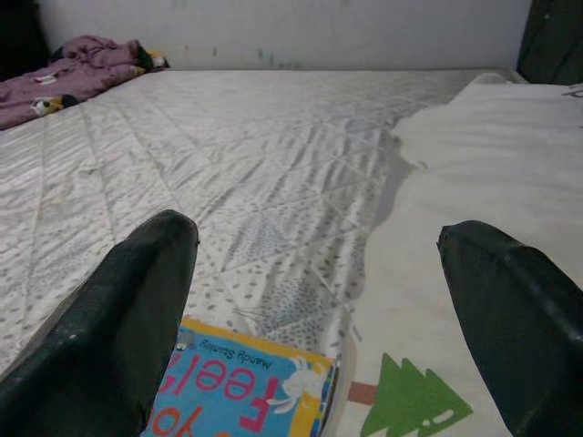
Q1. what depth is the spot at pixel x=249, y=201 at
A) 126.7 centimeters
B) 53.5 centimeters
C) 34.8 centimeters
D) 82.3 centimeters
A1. B)

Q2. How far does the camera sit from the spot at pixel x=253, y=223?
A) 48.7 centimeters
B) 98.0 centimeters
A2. A)

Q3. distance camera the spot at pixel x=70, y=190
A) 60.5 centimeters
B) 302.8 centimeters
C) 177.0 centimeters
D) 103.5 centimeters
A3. A)

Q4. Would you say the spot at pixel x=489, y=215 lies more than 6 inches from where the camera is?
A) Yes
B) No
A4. A)

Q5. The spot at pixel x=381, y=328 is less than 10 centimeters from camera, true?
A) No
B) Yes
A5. A)

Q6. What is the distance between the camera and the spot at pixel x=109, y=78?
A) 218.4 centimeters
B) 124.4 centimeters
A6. B)

